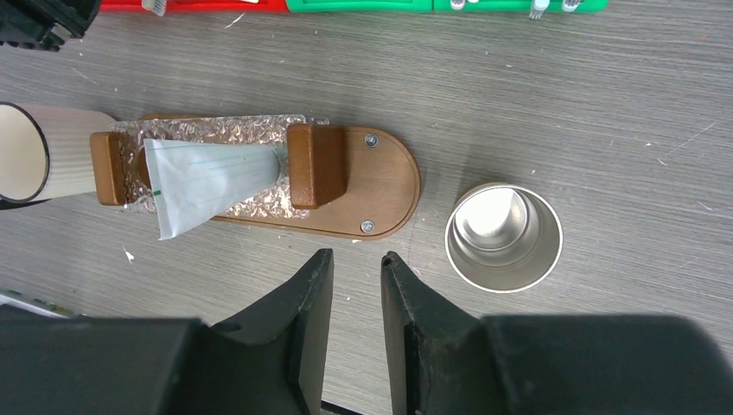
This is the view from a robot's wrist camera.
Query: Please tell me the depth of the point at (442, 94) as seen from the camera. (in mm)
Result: 327 mm from the camera.
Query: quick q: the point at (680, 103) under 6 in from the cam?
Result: No
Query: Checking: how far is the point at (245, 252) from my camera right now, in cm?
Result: I'd estimate 40 cm.
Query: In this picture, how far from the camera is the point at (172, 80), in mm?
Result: It's about 385 mm away.
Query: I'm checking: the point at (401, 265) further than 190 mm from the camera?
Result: No
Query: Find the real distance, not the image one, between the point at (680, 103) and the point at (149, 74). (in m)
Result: Looks like 0.49 m.
